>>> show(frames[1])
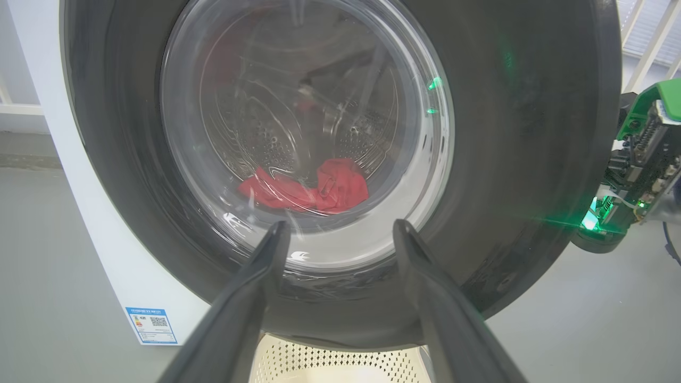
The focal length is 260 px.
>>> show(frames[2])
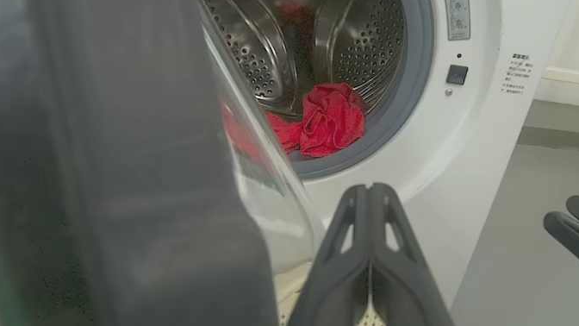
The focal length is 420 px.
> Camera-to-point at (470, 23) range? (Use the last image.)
about 424 mm
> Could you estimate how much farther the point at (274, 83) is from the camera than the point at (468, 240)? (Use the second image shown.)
about 296 mm
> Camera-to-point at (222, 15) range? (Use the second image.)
about 794 mm
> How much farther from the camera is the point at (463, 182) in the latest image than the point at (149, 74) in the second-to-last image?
245 mm
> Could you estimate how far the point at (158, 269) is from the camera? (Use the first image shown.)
about 407 mm
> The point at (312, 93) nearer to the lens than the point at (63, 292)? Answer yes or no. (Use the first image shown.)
yes
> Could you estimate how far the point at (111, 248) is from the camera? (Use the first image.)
about 379 mm
